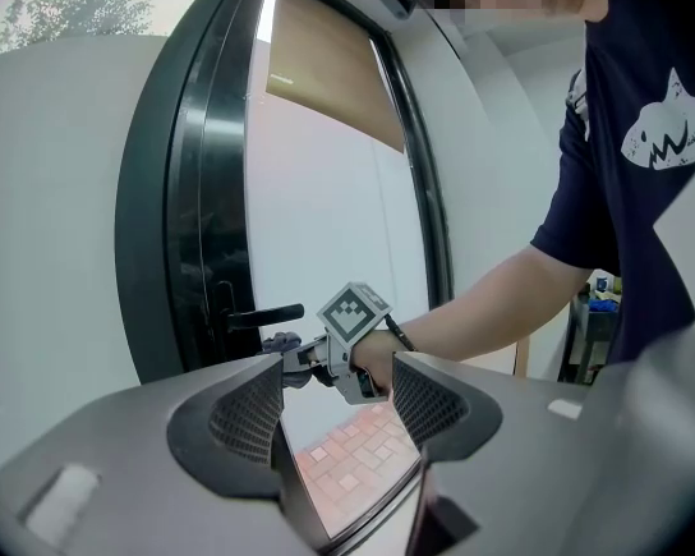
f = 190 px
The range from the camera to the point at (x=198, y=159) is 0.211 m.
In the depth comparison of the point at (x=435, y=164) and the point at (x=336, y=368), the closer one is the point at (x=336, y=368).
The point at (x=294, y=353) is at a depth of 0.263 m.
